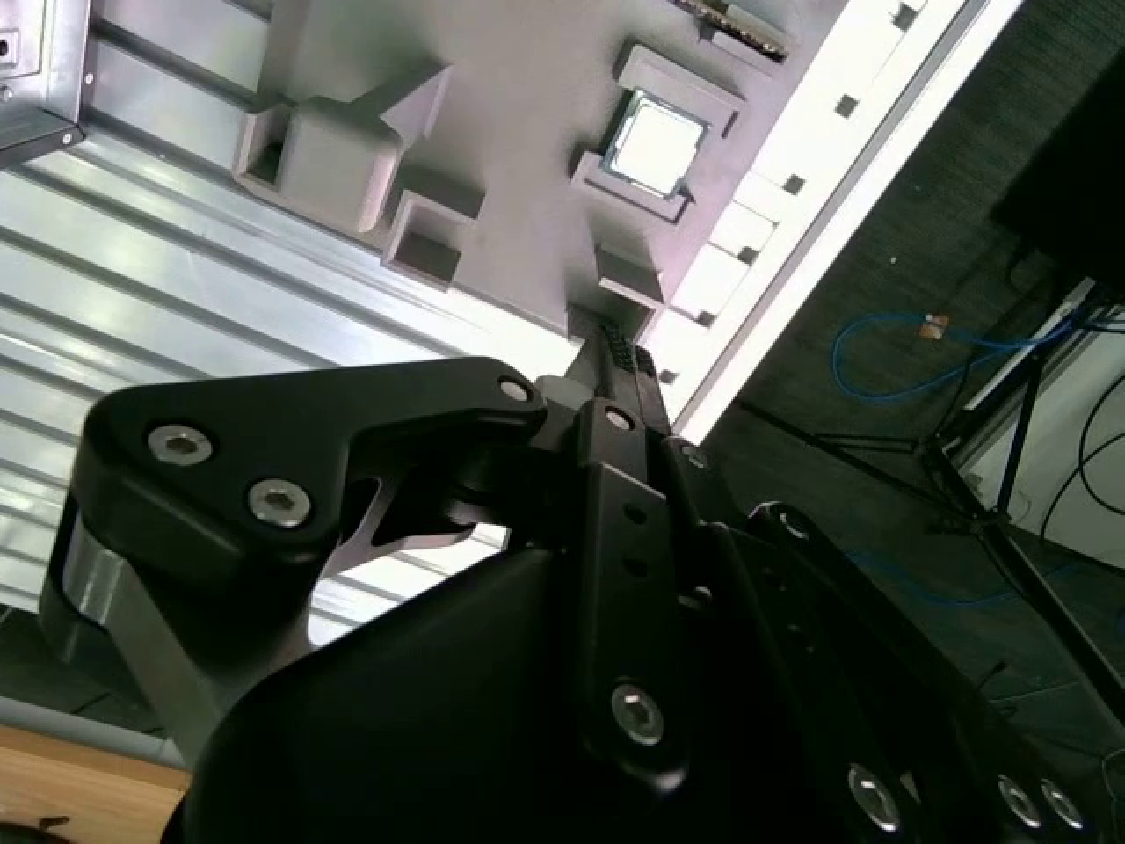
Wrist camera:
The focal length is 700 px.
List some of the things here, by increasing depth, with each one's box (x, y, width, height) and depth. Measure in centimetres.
black tripod: [738, 343, 387, 381], 108.3 cm
blue cable: [831, 313, 248, 90], 127.0 cm

